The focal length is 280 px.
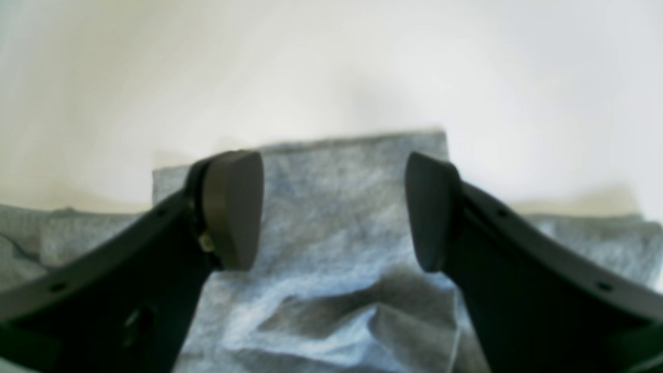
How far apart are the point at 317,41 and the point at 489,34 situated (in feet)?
0.325

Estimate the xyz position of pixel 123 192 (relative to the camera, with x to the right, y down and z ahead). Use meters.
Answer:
(-0.139, 0.004, 0.189)

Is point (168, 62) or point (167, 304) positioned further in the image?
point (168, 62)

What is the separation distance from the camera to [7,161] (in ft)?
0.675

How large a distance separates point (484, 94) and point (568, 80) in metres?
0.044

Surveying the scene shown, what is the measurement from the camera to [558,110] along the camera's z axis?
15.3 centimetres

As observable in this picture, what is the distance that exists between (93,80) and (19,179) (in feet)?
0.308

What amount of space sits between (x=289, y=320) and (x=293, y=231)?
5.0 centimetres

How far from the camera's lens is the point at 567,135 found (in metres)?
0.152

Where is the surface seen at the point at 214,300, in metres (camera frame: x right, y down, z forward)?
(-0.070, 0.067, 0.168)

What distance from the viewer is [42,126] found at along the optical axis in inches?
7.90

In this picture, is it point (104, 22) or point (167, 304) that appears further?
point (104, 22)

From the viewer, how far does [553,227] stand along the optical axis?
146 millimetres

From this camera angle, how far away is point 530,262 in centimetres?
5.8

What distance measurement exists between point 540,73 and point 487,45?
0.107 ft

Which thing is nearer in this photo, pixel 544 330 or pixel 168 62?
pixel 544 330

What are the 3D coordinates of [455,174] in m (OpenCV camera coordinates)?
(0.035, -0.003, 0.080)

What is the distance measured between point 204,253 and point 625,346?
0.091 metres

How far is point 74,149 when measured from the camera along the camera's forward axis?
196mm

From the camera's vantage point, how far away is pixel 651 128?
14.6 centimetres

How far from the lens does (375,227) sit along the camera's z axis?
163 millimetres
